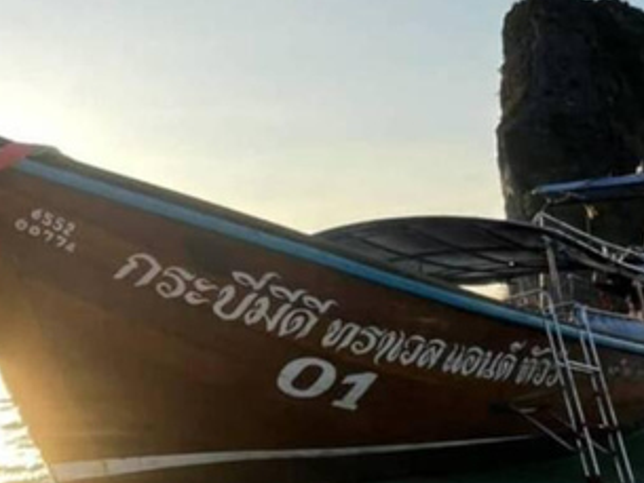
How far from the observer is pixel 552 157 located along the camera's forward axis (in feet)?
200

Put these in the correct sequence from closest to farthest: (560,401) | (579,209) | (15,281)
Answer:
(15,281) → (560,401) → (579,209)

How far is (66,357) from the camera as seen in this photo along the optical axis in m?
5.48

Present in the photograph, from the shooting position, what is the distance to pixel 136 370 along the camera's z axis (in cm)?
560

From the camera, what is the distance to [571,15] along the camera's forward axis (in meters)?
64.8

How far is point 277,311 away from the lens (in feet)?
19.2

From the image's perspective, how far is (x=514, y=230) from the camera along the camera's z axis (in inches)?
318

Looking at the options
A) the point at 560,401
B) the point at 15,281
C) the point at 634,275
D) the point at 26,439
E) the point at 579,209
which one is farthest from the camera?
the point at 579,209

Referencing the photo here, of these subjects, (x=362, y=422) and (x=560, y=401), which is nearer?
(x=362, y=422)

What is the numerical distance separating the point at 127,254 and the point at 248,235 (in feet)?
2.65

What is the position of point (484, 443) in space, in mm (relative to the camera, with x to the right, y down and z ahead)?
(1425, 1809, 7920)

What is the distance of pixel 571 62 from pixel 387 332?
198 ft

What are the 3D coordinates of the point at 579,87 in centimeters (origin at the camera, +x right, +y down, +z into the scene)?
(1744, -1050, 6205)

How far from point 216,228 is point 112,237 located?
0.67m

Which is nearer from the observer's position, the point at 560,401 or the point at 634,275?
the point at 560,401

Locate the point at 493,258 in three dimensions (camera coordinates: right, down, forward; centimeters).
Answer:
(190, 20, 1011)

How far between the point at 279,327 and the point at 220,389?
0.57m

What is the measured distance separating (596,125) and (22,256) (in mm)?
59839

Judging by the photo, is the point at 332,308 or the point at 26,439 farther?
the point at 26,439

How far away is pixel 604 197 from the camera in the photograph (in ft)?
49.6

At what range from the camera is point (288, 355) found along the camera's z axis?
5.98m

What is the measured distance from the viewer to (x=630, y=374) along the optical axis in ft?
32.7

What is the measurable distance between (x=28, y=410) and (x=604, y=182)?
36.5 feet
